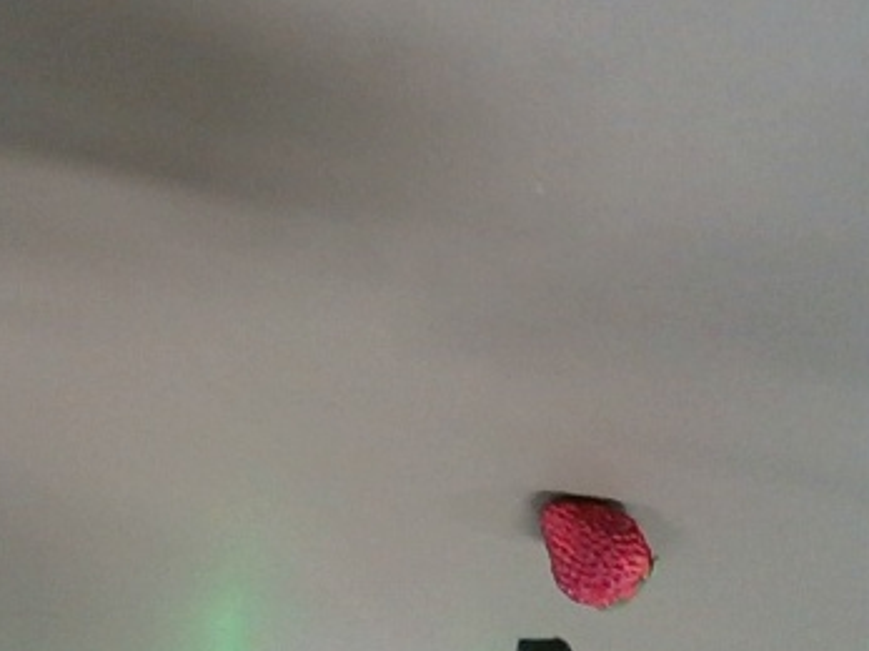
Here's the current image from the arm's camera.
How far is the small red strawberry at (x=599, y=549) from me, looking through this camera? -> about 29.8 cm
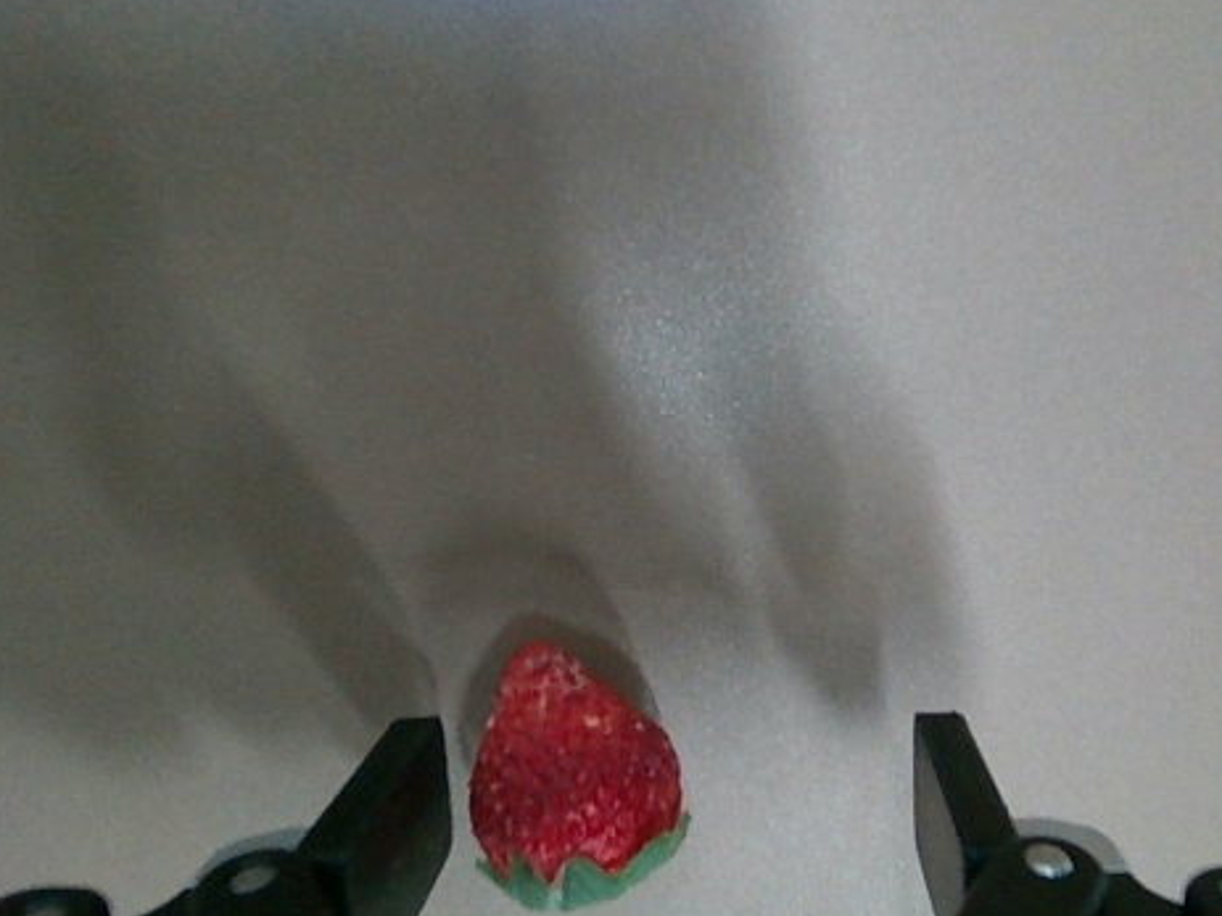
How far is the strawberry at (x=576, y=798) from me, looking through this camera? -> about 14.0 cm
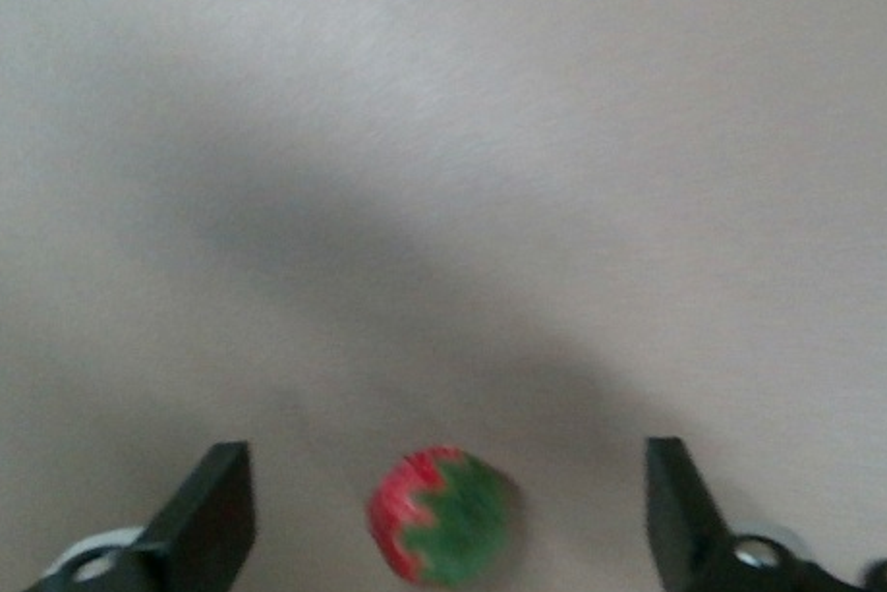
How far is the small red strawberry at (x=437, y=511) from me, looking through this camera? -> about 17.2 cm
